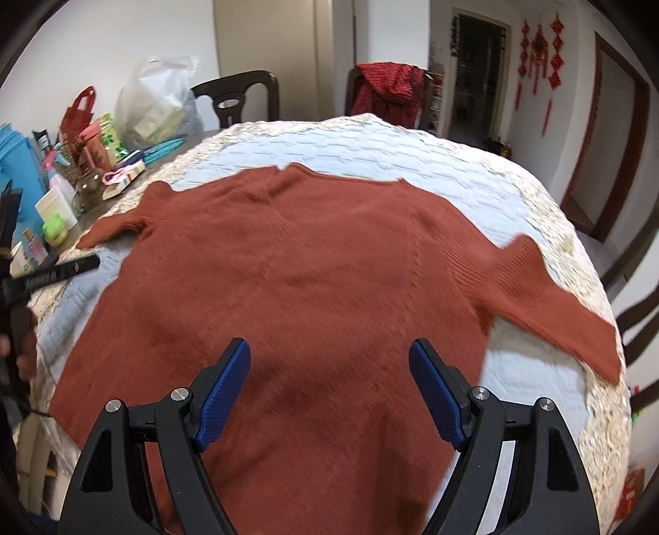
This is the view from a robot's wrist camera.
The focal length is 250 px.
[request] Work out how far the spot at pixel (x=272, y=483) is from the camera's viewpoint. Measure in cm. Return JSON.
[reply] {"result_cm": 9.6}
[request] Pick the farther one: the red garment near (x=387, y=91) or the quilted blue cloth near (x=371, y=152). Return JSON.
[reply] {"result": "red garment"}
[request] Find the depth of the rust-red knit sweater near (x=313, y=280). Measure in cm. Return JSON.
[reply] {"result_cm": 19.1}
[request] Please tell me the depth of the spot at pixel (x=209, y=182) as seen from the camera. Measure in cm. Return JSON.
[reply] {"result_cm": 32.2}
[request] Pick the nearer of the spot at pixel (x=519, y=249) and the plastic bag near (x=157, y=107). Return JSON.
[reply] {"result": "spot at pixel (x=519, y=249)"}
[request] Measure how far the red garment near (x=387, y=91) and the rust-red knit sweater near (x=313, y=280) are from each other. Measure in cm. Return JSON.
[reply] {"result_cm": 94.1}
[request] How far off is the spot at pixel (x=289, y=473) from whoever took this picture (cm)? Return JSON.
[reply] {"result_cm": 10.1}
